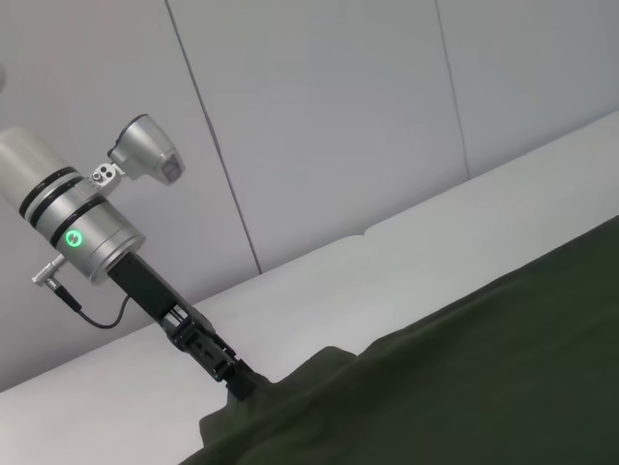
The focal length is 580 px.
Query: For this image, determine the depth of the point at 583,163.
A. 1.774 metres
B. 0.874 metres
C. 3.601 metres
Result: B. 0.874 metres
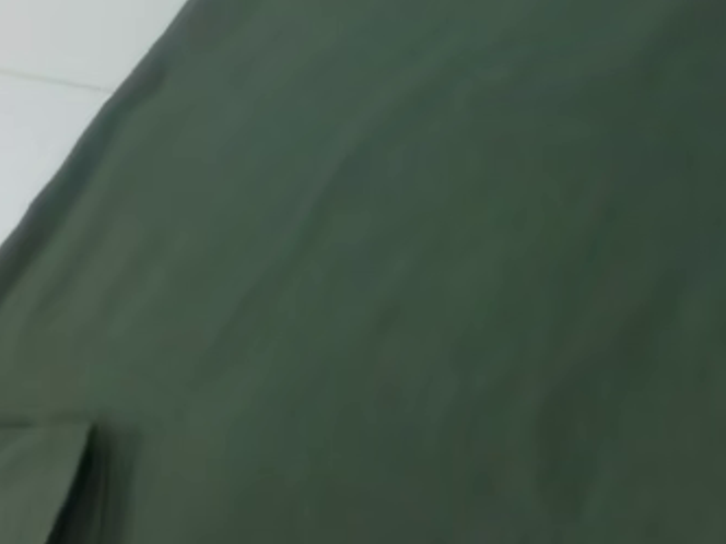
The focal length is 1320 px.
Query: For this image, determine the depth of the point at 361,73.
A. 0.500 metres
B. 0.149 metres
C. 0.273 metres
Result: A. 0.500 metres
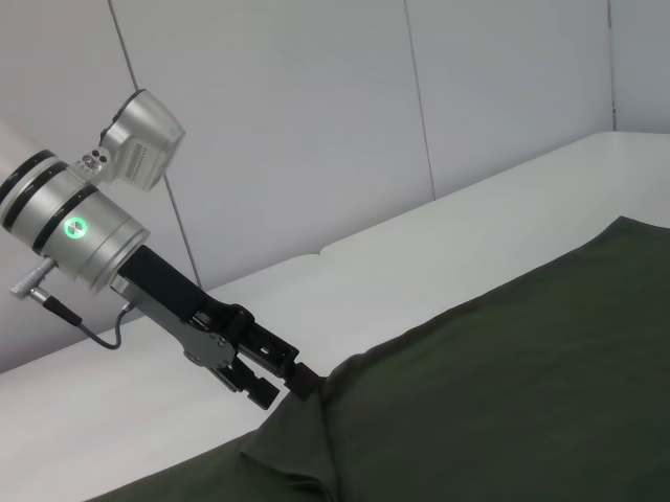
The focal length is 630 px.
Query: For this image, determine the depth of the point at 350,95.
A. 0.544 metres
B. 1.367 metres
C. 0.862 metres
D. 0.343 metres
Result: C. 0.862 metres
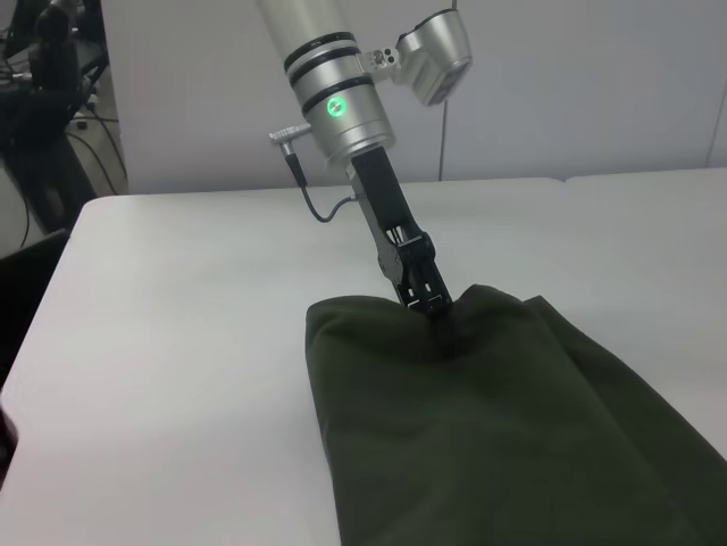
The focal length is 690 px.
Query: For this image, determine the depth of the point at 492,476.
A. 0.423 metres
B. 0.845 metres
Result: A. 0.423 metres
